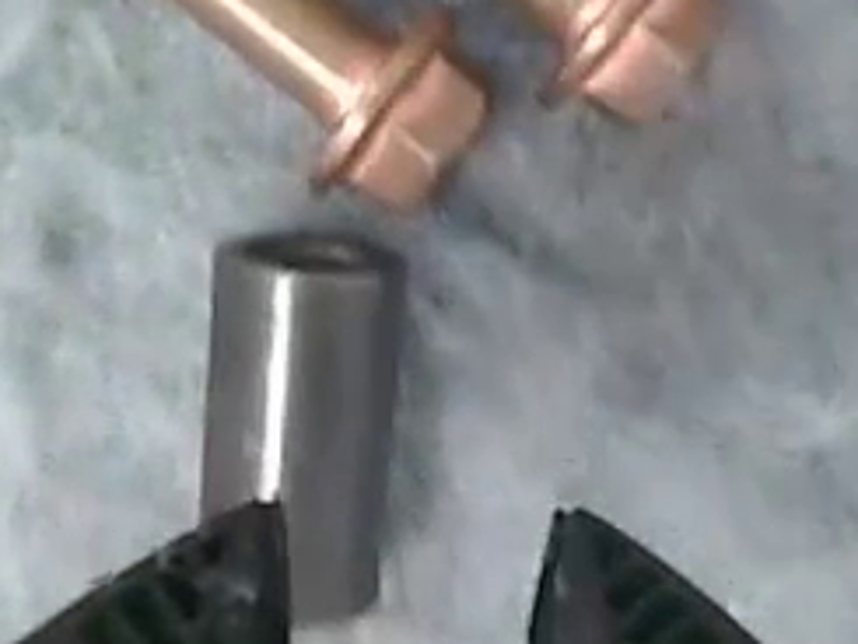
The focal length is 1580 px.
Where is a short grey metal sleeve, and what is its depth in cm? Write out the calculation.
Position in the image: (309, 306)
Edges: (208, 421), (393, 432)
Apparent span = √((393 - 208)² + (432 - 421)²) = 185 px
Real span ≈ 1.8 cm
Distance from the camera = focal length · real span / apparent span = 1580 · 1.8 / 185 = 15.4 cm
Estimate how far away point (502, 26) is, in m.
0.15
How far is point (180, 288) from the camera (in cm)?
16.0
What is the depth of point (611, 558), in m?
0.12
